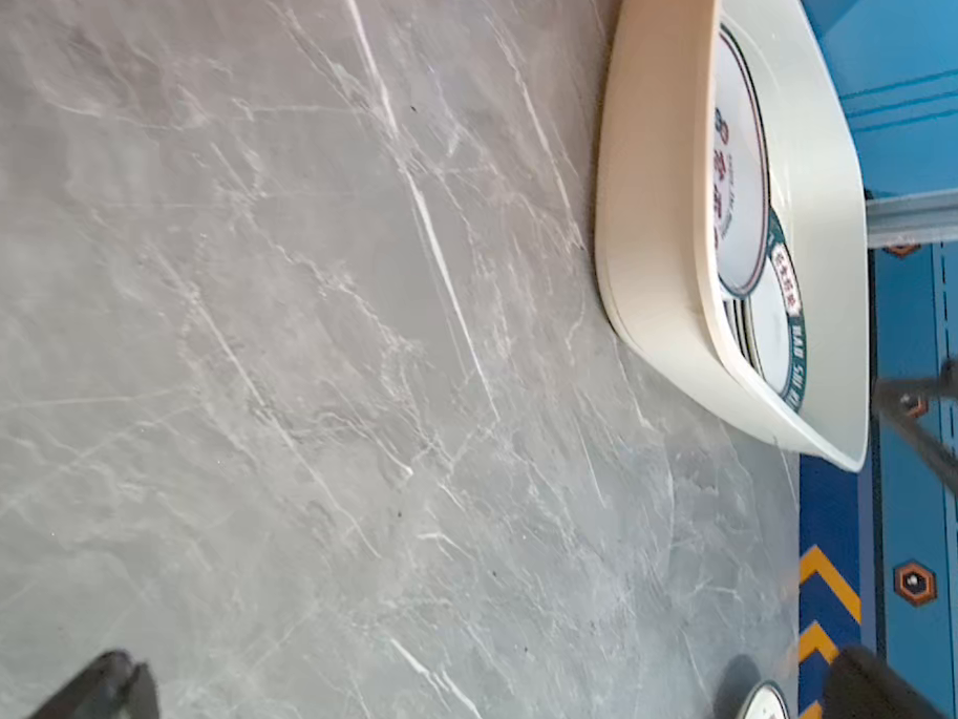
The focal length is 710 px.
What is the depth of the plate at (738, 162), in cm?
54.6
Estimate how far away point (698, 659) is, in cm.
56.4
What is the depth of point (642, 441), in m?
0.508
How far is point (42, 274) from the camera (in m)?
0.206
